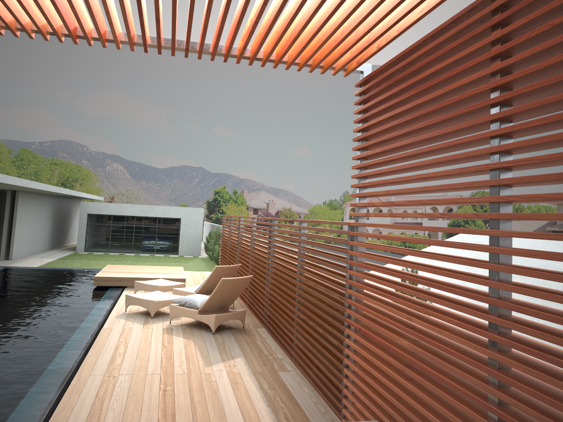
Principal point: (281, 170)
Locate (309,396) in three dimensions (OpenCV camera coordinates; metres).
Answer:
(0.27, 2.24, 4.80)

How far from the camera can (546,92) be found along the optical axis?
7.49 feet

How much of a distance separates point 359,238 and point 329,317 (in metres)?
0.99

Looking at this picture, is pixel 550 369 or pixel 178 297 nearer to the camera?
pixel 550 369

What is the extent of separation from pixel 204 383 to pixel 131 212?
78.2 ft

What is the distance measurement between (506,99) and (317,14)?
60.5 inches

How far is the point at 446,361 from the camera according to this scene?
9.18 feet

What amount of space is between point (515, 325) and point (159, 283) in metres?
8.70

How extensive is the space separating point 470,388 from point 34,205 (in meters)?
24.5

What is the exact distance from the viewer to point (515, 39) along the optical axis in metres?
2.40

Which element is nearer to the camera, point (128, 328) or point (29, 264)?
point (128, 328)

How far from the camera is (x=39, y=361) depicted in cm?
548

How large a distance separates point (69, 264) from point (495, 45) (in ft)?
69.2

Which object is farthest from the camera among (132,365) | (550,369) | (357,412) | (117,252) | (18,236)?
(117,252)

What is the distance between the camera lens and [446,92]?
2.98 meters

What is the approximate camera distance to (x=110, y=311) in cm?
853

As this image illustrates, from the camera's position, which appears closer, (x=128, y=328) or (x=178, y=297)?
(x=128, y=328)

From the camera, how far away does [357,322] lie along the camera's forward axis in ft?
13.7

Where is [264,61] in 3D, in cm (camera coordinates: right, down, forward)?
(-14, -94, 420)

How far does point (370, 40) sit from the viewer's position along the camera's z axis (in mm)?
3634

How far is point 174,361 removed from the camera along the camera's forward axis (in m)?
5.70

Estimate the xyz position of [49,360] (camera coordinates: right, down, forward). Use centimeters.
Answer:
(-264, 217, 553)

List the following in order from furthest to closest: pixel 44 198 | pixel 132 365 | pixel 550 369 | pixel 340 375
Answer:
pixel 44 198 > pixel 132 365 > pixel 340 375 > pixel 550 369
